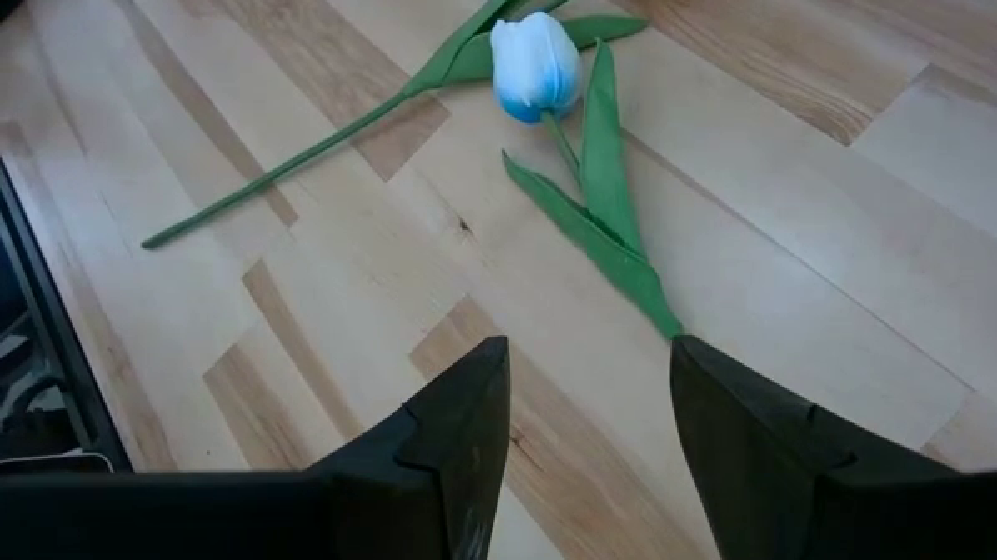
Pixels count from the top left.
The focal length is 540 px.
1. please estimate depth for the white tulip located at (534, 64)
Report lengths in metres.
0.218 metres
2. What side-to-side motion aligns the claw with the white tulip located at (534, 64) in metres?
Left by 0.014 metres
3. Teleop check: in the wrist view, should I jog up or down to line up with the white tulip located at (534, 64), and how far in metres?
Up by 0.055 metres
